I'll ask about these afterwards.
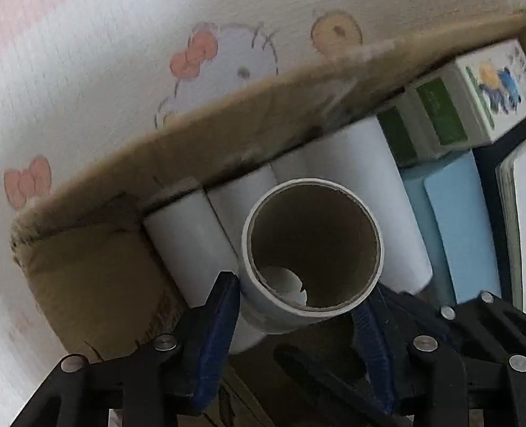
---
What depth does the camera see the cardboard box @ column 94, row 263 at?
About 4.6 inches from the camera.
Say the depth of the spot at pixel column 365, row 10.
11.2 inches or so.
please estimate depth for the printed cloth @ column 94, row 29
9.3 inches from the camera.
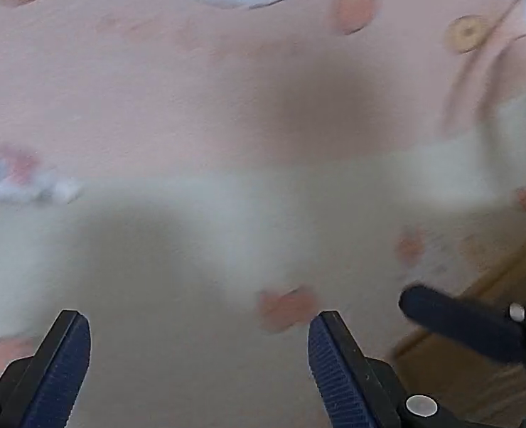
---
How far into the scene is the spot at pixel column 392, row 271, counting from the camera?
Somewhere near 16.5 inches.
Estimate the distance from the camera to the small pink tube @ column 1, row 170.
About 9.6 inches.
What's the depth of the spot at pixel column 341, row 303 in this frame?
Approximately 14.3 inches.
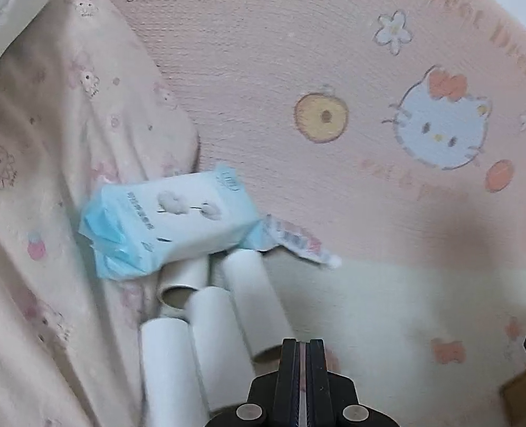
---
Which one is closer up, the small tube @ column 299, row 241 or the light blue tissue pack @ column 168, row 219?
The light blue tissue pack is nearer.
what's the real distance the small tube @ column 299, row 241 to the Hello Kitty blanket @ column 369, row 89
8.5 inches or so.
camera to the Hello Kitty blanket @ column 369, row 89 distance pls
Its depth is about 14.8 inches.
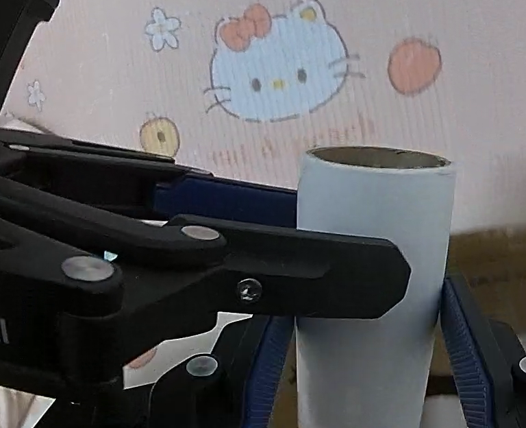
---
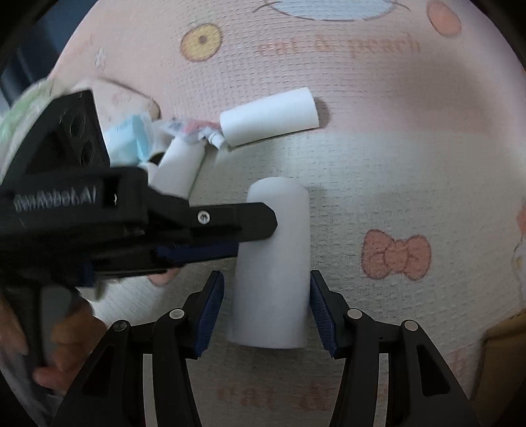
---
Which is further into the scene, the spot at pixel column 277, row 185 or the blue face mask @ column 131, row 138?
The blue face mask @ column 131, row 138 sits farther back.
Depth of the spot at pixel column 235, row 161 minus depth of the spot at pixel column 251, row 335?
5.2 inches farther.
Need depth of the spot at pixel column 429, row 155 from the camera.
Approximately 6.1 inches.
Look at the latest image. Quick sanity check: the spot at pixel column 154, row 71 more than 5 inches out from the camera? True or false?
true
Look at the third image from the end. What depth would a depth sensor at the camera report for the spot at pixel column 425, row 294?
Depth: 15.4 inches.
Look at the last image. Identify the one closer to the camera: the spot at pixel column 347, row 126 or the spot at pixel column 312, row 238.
The spot at pixel column 312, row 238 is in front.
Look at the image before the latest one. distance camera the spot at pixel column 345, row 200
3.8 inches or so.
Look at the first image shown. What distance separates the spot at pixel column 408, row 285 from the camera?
Approximately 6.6 inches.
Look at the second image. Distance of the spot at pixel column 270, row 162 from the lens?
Close to 17.1 inches.
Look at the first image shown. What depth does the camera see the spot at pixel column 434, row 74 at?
About 5.8 inches from the camera.
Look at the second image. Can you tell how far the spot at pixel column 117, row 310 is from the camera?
Roughly 10.5 inches.
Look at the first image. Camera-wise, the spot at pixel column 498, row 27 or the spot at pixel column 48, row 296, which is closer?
Should be the spot at pixel column 48, row 296.
